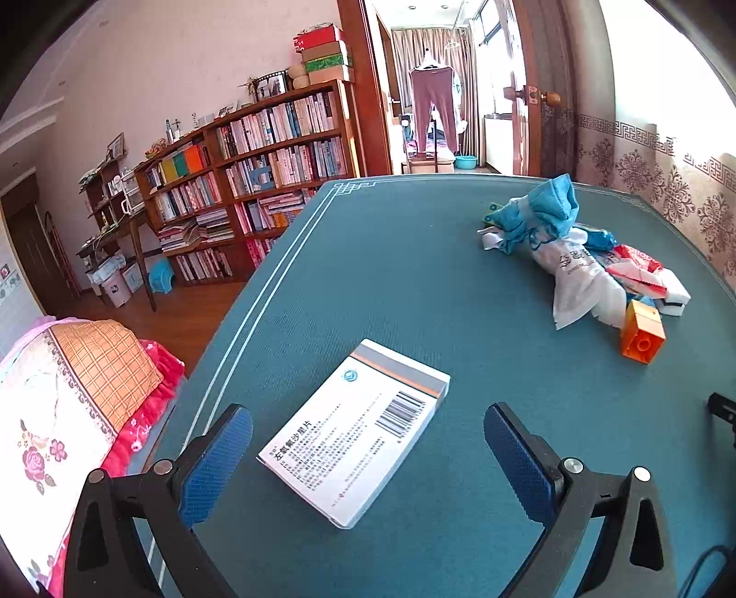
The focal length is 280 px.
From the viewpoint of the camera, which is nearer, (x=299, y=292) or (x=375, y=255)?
(x=299, y=292)

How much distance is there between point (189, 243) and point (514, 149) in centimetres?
217.1

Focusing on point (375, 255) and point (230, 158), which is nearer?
point (375, 255)

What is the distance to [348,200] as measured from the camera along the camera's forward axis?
17.63 inches

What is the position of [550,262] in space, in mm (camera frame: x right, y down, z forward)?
(167, -56, 220)

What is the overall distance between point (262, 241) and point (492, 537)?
1762 mm

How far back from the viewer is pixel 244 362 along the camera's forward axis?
8.54 inches

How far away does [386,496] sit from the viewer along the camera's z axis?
0.432ft

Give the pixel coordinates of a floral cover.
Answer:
(60, 405)

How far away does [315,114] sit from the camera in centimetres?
109.7

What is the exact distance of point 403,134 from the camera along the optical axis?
2.584 m

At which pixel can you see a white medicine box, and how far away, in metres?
[354, 430], 0.141 metres

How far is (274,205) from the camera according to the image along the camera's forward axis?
1.442 m

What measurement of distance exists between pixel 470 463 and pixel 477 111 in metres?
4.662

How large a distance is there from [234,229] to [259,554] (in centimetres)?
178.4

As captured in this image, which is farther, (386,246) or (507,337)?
(386,246)

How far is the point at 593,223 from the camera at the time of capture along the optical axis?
316mm

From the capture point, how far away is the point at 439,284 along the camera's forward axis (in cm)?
25.3

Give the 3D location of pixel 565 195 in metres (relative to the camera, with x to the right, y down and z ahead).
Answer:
(0.182, -0.120, 0.200)
